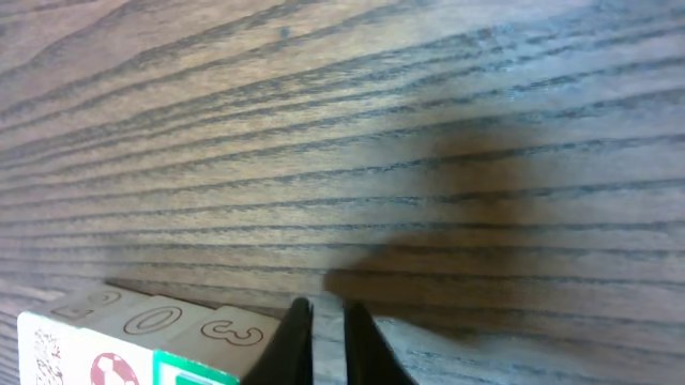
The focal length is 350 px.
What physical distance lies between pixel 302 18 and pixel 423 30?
0.04 m

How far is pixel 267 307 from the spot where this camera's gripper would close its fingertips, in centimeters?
3.3

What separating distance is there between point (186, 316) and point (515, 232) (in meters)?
0.10

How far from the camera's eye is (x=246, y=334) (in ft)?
0.34

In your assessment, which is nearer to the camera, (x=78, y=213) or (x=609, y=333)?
(x=609, y=333)

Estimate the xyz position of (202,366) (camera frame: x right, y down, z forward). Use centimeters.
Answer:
(-3.6, 4.6, 9.0)

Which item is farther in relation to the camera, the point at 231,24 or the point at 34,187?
the point at 34,187

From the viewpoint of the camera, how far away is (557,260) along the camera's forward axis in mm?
86

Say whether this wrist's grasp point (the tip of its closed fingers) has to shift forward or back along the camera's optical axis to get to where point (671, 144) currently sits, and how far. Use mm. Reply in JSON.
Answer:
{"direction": "back", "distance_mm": 19}

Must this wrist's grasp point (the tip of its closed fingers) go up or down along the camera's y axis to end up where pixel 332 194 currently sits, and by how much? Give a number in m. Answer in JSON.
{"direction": "up", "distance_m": 0.034}

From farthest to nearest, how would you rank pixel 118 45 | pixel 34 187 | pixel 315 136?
1. pixel 34 187
2. pixel 118 45
3. pixel 315 136

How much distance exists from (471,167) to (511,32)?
0.03m

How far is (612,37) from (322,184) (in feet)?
0.26

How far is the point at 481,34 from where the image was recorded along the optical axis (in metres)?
0.09

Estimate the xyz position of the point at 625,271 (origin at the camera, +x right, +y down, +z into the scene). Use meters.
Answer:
(0.068, 0.019, 0.081)

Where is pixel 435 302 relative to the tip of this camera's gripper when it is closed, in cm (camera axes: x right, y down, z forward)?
(2.7, -0.3, 0.3)

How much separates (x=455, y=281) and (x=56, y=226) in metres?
0.17

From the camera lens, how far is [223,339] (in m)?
0.10

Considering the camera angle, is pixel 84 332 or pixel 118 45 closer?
pixel 84 332

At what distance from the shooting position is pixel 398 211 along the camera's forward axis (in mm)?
99

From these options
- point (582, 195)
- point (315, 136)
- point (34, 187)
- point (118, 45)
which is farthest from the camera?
point (34, 187)

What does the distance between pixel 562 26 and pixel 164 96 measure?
0.12 metres

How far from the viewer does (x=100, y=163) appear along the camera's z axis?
0.452 ft

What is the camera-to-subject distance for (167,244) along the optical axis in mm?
129

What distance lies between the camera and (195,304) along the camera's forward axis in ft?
0.42

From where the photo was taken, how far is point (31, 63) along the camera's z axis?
5.76 inches

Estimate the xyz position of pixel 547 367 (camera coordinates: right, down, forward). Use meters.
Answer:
(0.054, 0.046, 0.089)
